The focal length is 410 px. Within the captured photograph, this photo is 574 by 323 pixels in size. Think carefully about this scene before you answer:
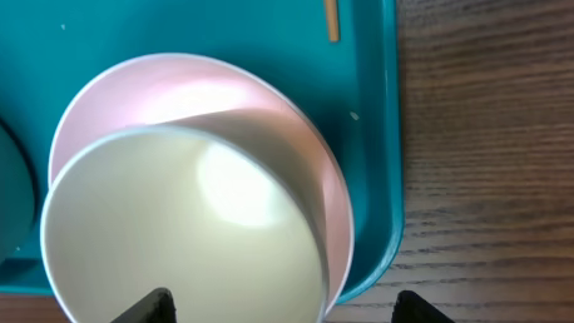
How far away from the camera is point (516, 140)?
0.158 meters

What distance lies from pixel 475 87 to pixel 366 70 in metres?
0.042

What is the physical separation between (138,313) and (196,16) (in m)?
0.132

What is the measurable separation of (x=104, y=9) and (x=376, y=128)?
0.132 meters

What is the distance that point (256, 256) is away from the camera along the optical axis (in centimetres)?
17.8

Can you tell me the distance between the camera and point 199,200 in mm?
183

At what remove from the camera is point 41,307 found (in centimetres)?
25.7

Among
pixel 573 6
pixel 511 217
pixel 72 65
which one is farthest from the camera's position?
pixel 72 65

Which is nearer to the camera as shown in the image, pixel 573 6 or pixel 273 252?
pixel 573 6

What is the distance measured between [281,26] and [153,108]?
6.0 cm

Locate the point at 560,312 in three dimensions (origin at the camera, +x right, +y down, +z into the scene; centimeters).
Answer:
(11.7, 6.5, 17.3)

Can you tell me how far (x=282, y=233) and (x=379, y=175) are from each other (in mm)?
50

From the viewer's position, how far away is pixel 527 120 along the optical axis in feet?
0.509

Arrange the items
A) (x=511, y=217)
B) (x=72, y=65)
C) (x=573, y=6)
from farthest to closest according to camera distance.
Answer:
(x=72, y=65), (x=511, y=217), (x=573, y=6)

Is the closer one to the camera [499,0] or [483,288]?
[499,0]

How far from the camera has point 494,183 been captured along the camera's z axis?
0.541ft

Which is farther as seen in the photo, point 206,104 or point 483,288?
point 483,288

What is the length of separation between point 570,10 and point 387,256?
0.363 feet

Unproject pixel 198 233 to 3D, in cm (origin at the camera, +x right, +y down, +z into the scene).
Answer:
(-3.9, 3.2, 17.7)

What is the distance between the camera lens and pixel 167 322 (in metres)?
0.089

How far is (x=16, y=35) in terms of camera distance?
19.9cm

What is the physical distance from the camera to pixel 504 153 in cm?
16.0

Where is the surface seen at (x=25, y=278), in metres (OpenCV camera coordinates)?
(-0.155, 0.069, 0.236)
